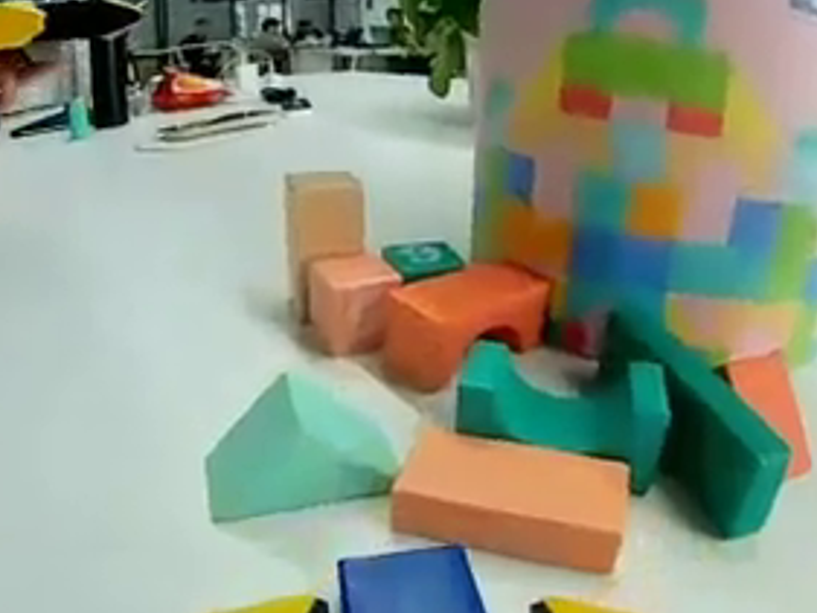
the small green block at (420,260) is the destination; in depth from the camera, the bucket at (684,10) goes farther
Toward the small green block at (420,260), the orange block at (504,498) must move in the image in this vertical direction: up.
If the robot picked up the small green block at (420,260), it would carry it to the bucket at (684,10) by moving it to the right in the frame.
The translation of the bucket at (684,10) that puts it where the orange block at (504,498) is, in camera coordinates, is 6.8 cm left, 14.9 cm down and 2.2 cm back.
